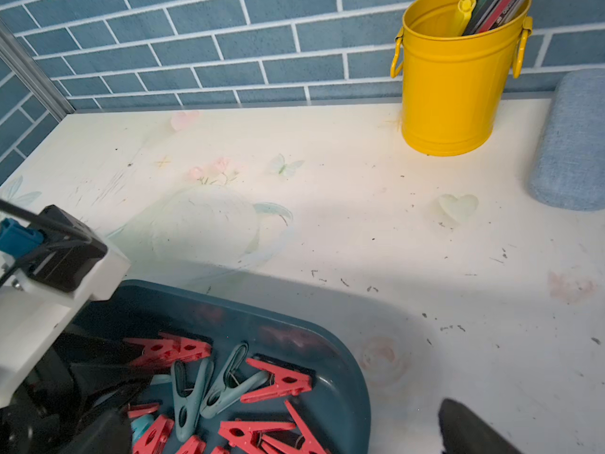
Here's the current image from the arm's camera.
Could you estimate how far the dull teal clothespin at (225,390) is from the fingertips of the gripper?
Answer:
17.7 cm
How much more must the gripper move forward for its fingers to be level with the red clothespin at (241,434)?
Answer:
9.2 cm
Tell me the sideways distance I'd have to cover to line up with the red clothespin at (241,434).
Answer:
Left by 2.8 cm
vertical gripper-frame offset to the red clothespin at (241,434)?
Answer:
Down by 14.5 cm
